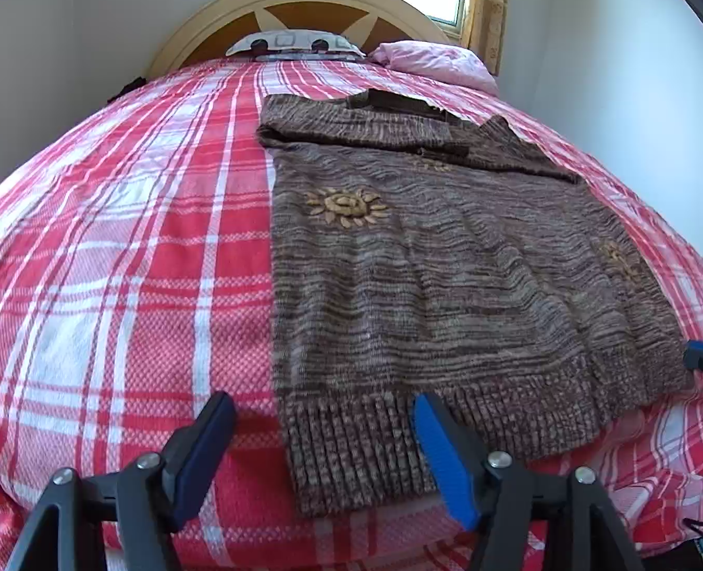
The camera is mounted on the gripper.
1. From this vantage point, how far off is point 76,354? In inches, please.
~4.3 in
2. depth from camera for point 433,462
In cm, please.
~8.6 cm
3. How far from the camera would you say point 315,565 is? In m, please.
~0.090 m
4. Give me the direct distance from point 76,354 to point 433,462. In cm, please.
~16.2 cm
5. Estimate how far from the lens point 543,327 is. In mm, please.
~146 mm
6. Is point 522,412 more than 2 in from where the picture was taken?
yep
